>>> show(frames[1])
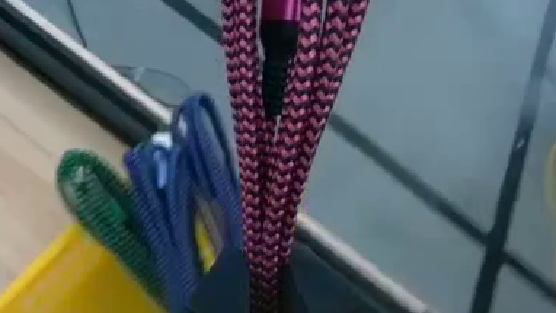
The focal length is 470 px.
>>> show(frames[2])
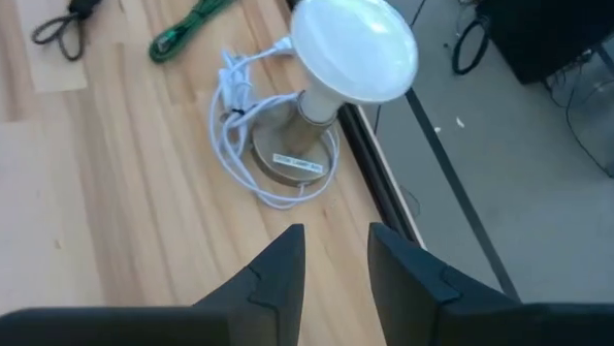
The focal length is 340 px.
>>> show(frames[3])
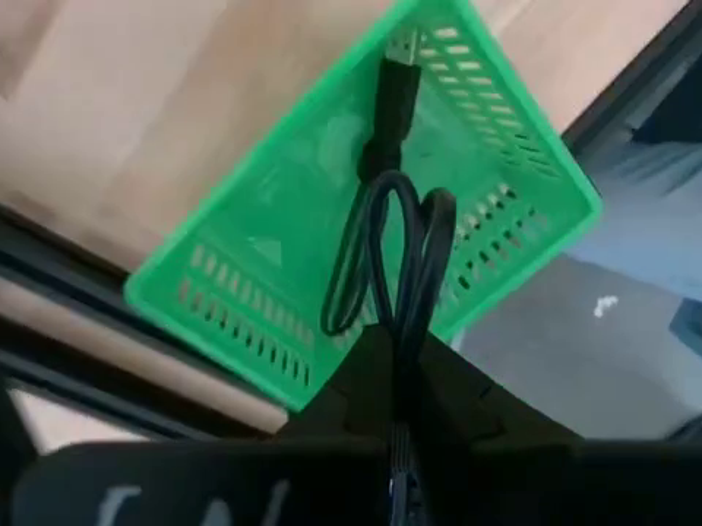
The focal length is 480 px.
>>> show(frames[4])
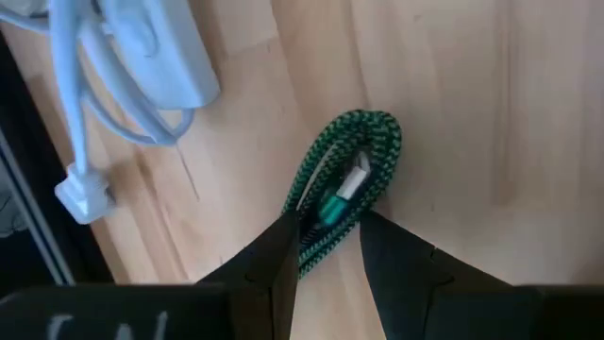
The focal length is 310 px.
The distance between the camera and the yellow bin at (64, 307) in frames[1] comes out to 21.6 centimeters.
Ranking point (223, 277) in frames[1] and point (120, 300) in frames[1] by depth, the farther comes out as point (120, 300) in frames[1].
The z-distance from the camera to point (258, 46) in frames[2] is 41.0 centimeters.
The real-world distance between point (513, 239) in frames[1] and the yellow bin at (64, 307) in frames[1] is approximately 177.8 centimeters.
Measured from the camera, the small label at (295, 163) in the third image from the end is 34.7 centimeters away.
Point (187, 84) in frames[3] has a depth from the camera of 19.6 centimeters.
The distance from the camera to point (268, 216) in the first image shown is 9.3 centimeters.
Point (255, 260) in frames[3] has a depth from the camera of 23.3 centimeters.
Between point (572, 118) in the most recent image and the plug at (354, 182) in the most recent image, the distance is 6.0 centimeters.
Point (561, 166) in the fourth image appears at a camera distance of 8.4 centimeters.
